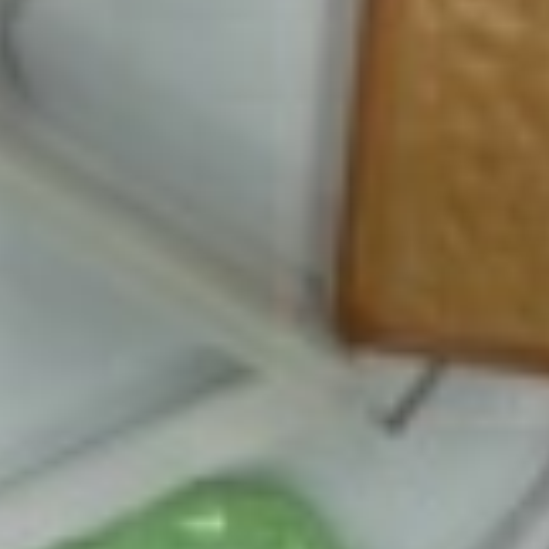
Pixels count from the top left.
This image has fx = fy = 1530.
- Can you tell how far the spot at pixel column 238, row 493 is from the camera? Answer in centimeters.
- Depth: 24.6 centimeters.
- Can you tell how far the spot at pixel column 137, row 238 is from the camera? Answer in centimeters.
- Depth: 21.7 centimeters.
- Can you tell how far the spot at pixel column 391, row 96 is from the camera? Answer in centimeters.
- Depth: 21.5 centimeters.
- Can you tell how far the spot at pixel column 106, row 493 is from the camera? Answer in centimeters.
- Depth: 24.0 centimeters.
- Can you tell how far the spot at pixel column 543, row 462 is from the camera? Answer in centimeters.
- Depth: 24.5 centimeters.
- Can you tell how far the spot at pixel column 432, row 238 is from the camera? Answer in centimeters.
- Depth: 22.0 centimeters.
